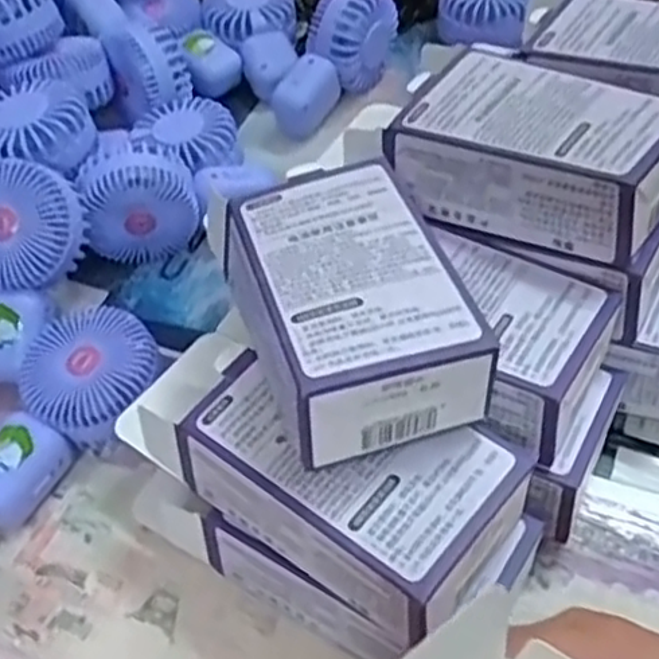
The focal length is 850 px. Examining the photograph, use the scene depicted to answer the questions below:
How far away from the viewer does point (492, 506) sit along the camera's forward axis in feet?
1.101

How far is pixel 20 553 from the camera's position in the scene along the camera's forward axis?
43.9 centimetres

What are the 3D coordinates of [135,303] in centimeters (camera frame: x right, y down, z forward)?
(-12.2, -1.7, 53.6)

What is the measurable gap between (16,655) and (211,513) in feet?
0.382

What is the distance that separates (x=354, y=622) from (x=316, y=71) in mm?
390

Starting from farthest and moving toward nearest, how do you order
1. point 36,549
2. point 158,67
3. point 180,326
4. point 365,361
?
point 158,67 → point 180,326 → point 36,549 → point 365,361

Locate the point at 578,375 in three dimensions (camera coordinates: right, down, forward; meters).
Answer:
(0.110, 0.020, 0.370)

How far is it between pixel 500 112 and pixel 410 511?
20.4 cm

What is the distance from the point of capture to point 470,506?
0.332 m

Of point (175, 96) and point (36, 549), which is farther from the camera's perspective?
point (175, 96)

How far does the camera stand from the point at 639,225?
38.4cm

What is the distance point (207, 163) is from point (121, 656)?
1.000 ft

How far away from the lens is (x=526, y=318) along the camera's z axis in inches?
15.18

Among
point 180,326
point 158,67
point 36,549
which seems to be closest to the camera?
point 36,549

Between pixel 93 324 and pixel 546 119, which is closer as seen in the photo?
pixel 546 119

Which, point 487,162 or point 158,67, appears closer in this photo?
point 487,162

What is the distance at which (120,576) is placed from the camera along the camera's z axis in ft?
1.396

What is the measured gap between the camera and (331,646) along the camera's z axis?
39.7 centimetres

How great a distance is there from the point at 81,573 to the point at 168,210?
21.8 centimetres

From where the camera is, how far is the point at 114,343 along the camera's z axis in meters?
0.466

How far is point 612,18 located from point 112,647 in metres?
0.420

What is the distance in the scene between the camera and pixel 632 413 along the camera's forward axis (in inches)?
17.48

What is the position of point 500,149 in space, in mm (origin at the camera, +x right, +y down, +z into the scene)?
(81, -85, 396)
